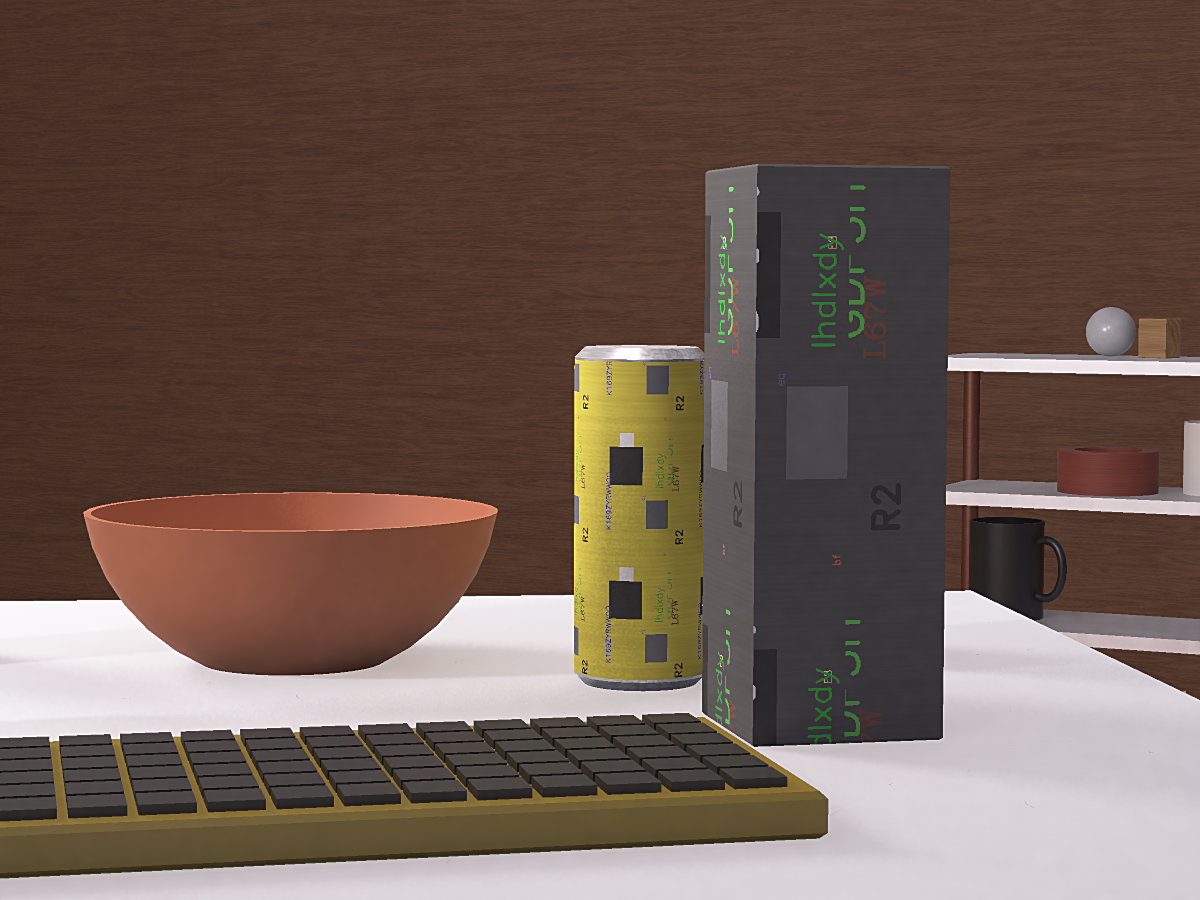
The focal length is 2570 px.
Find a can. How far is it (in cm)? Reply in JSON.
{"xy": [638, 516], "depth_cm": 99.7}
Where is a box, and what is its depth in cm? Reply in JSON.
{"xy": [825, 452], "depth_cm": 88.7}
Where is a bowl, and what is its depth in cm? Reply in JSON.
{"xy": [290, 575], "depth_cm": 99.6}
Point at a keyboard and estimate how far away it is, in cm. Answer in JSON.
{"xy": [388, 793], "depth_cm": 72.6}
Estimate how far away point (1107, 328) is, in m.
2.934
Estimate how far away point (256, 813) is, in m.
0.713
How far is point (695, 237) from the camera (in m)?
4.746
